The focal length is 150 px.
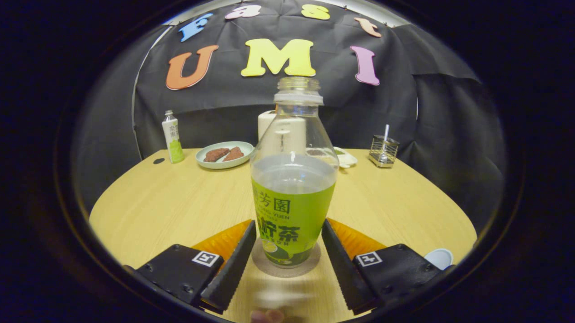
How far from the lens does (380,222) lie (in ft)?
0.65

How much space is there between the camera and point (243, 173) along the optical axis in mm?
381

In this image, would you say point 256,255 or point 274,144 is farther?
point 256,255

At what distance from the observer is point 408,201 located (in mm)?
236

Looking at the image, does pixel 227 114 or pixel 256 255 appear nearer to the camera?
pixel 256 255

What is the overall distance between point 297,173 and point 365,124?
29.57 inches

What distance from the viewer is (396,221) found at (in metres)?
0.19

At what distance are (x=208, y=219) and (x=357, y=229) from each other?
0.25 m

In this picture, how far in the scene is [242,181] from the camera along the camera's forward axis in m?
0.34

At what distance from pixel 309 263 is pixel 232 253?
111mm

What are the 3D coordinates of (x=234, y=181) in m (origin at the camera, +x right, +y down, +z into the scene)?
(-0.129, 0.056, 0.338)

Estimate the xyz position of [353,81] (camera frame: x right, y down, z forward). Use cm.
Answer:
(32.8, -46.8, 57.1)

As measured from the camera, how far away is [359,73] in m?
0.55

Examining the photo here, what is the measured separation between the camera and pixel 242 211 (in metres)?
0.24

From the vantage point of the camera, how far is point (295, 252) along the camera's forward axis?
109 millimetres

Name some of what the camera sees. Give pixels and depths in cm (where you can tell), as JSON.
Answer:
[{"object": "white toaster", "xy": [269, 123]}, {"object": "round coaster", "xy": [269, 268], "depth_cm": 12.6}, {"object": "pale wooden tabletop", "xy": [178, 202], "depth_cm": 23.2}, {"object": "wire holder", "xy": [383, 150]}, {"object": "plate", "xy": [224, 155]}, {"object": "small white bottle", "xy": [172, 137], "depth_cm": 36.9}]

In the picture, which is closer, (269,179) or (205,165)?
(269,179)

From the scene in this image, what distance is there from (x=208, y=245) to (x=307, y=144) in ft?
0.37
